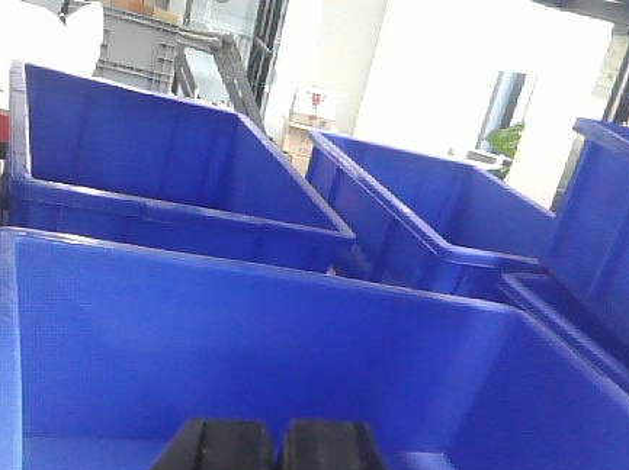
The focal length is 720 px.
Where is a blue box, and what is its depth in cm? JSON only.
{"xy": [114, 163], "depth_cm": 107.1}
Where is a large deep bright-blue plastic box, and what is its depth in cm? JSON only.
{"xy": [398, 206], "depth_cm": 81.9}
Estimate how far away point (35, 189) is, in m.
0.605
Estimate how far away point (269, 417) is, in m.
0.624
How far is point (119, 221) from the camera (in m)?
0.645
